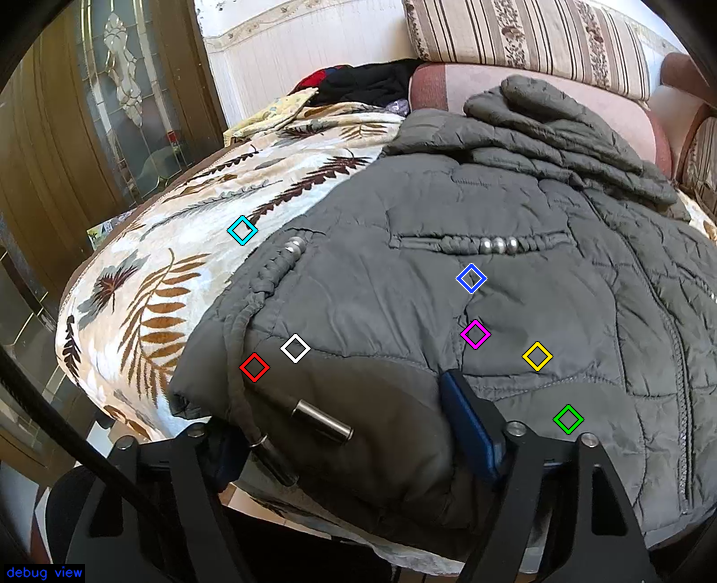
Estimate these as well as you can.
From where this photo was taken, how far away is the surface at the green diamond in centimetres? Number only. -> 7.6
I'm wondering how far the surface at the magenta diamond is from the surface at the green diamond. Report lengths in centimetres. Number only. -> 5.8
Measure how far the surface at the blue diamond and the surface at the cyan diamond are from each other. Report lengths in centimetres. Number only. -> 23.3
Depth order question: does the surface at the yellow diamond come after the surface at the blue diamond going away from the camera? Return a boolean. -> false
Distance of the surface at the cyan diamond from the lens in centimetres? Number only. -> 27.0
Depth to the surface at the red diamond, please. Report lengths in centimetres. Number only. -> 10.0
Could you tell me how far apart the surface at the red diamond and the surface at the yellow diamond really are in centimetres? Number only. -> 11.9
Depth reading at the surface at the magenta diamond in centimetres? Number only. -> 11.7
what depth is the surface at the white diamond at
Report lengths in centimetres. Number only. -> 10.6
